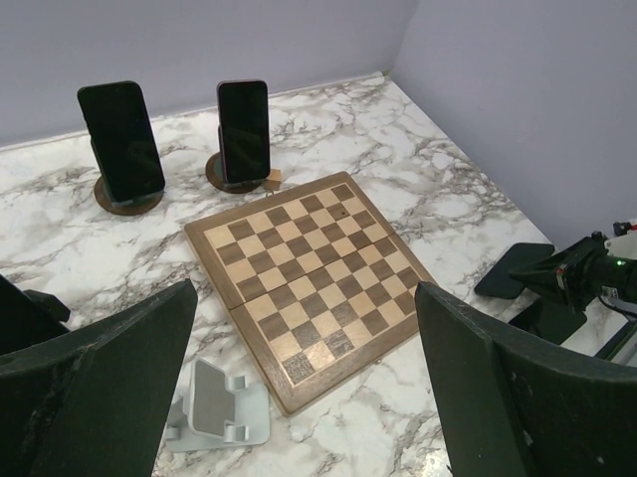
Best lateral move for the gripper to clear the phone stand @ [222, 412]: right.
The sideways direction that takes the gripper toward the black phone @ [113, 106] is left.
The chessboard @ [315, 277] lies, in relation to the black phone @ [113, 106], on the right side of it in the image.
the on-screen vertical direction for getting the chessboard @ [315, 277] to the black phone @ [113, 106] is up
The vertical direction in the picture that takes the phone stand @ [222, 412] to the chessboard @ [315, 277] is up.
